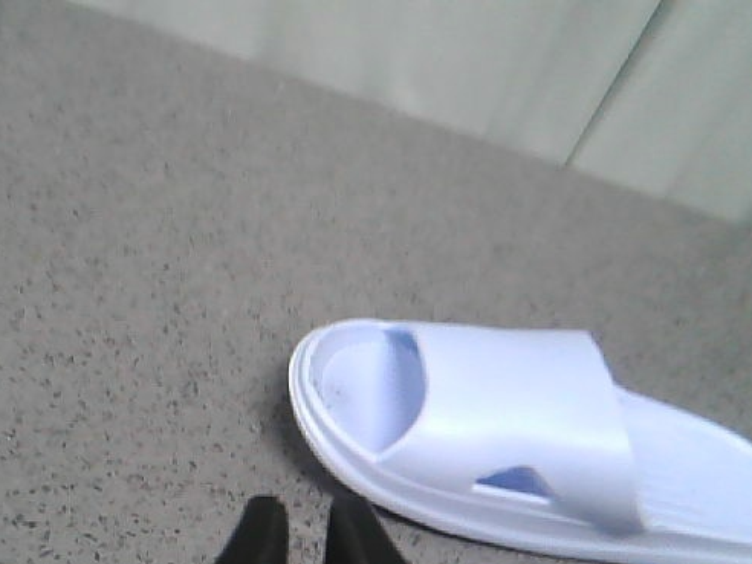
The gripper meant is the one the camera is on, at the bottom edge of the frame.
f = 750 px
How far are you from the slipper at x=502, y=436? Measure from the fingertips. About 17.3 cm.
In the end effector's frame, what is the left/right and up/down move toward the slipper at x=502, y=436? Right: 7.2 cm / down: 5.8 cm.
